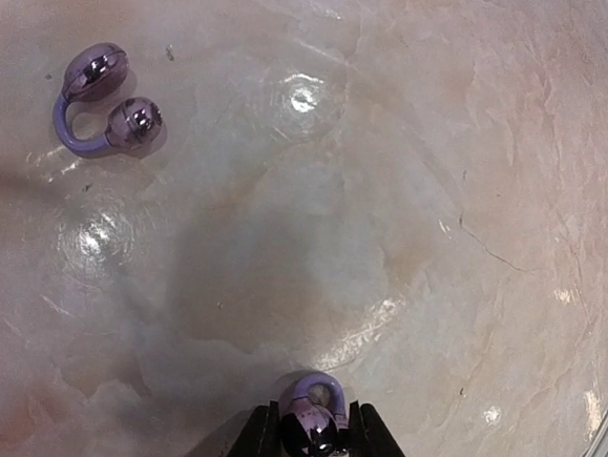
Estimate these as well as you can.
**Question:** How far is point (139, 50) from where the picture was taken? Tell me briefly.
**Answer:** Looks like 9.4 centimetres.

**Question:** Need depth of point (575, 129) from the camera. Tell me briefly.
**Answer:** Somewhere near 17.6 centimetres.

**Question:** Estimate the camera's range to point (540, 160). Answer in a sentence.
**Answer:** It's 15.5 centimetres away.

**Question:** Distance, point (17, 168) to point (301, 290)? Tell me briefly.
**Answer:** Around 8.8 centimetres, point to point.

**Question:** Please compute the straight-line distance between point (540, 160) and point (139, 50). Tell me briefly.
**Answer:** About 17.7 centimetres.

**Question:** Find the real distance, not the image one, between point (302, 17) and point (56, 312). Tell me briefly.
**Answer:** 11.9 centimetres

**Question:** Which lies at the greater depth: point (302, 17) or point (17, 168)? Tell me briefly.
**Answer:** Point (302, 17), I'd say.

